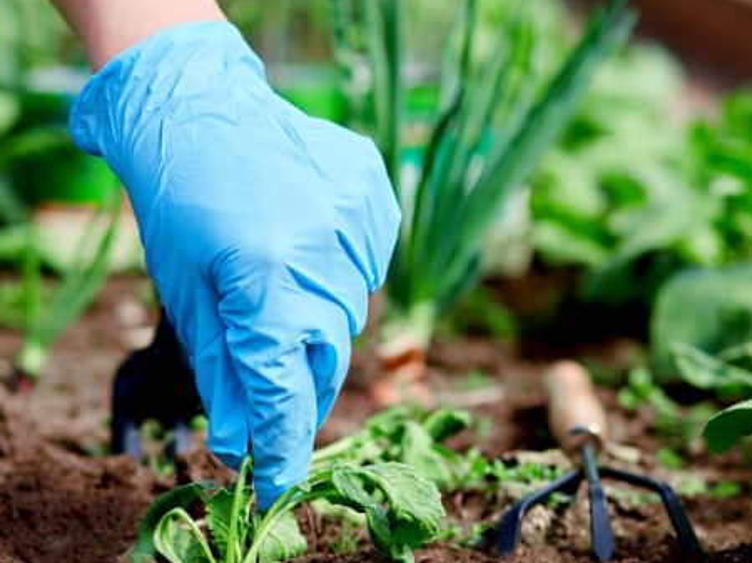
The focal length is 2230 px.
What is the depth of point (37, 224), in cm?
141.8
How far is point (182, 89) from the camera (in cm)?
89.4
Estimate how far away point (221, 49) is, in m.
0.921
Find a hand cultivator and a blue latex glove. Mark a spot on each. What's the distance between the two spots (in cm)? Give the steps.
Hand cultivator: pixel (587, 446), depth ≈ 100.1 cm
Blue latex glove: pixel (246, 234), depth ≈ 85.4 cm
Difference across the image ≈ 17.0 cm
Depth difference = 100.1 - 85.4 = 14.7 cm
Total distance = sqrt(difference across the image^2 + depth difference^2) = sqrt(17.0^2 + 14.7^2) = 22.5 cm
